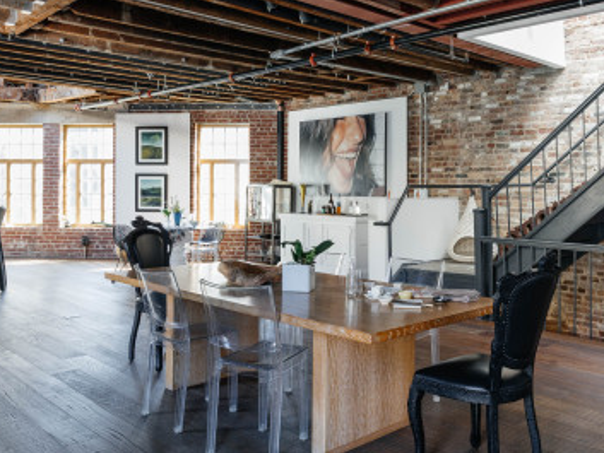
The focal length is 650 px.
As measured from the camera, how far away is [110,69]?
831 centimetres

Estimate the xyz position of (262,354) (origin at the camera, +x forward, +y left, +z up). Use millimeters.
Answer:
(3240, 191, -632)

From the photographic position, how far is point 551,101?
732cm

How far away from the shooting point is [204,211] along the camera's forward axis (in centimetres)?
1217

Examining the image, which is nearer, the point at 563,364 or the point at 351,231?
the point at 563,364

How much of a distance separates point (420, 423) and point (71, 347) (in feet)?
11.2

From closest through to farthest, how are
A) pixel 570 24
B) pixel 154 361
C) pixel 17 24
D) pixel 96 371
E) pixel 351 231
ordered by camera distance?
pixel 154 361
pixel 96 371
pixel 17 24
pixel 570 24
pixel 351 231

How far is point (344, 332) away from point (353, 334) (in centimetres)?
5

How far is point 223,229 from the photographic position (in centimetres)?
1134

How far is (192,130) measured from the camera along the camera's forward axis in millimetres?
12036

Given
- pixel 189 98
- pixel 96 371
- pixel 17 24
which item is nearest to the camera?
pixel 96 371

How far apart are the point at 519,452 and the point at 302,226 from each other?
20.7 ft

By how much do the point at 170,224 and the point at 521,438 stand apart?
326 inches

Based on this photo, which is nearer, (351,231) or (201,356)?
(201,356)

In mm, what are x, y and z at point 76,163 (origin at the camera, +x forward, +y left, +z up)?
(12763, 4381, 1245)

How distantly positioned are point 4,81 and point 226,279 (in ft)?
26.3

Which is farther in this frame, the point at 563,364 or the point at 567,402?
the point at 563,364

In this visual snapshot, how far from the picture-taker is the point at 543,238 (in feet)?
20.0

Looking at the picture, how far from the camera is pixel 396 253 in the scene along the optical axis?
816 centimetres

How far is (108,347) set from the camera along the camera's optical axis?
5.36 meters

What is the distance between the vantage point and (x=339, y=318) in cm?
294

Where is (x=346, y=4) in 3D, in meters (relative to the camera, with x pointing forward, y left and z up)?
(5.08, -0.36, 1.78)

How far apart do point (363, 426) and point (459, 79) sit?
5.94 meters
